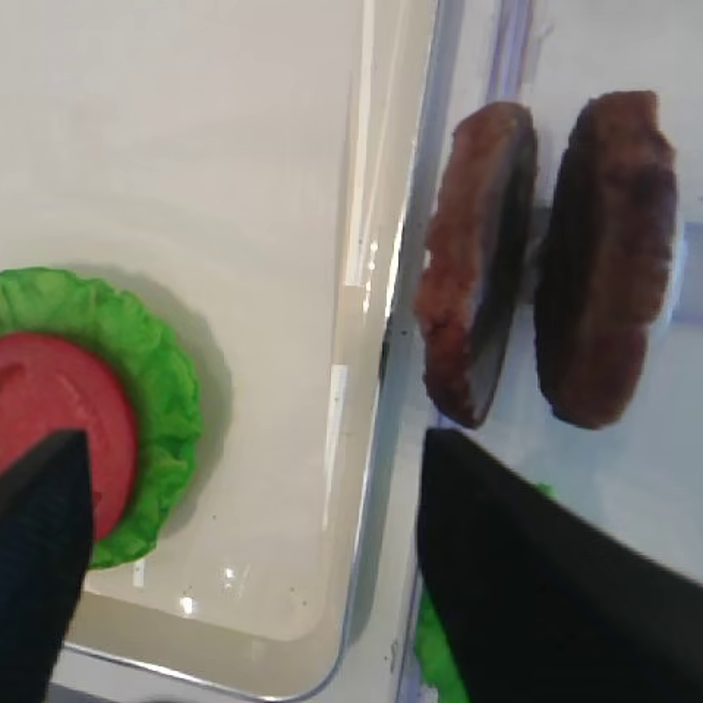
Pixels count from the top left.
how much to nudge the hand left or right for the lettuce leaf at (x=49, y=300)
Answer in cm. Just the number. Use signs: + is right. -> -7.7
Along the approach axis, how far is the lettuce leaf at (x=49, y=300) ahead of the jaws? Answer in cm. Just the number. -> 15.1
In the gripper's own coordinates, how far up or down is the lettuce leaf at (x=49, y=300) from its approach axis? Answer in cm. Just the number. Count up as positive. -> -2.1
